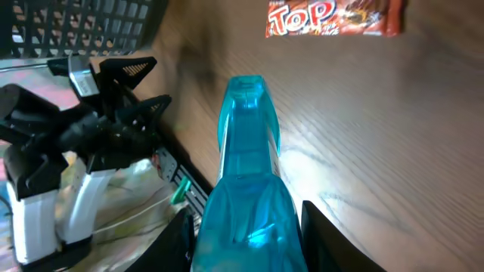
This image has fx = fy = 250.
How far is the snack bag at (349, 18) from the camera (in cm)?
30.7
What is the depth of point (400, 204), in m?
0.296
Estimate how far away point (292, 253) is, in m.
0.073
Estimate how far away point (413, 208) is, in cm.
28.8
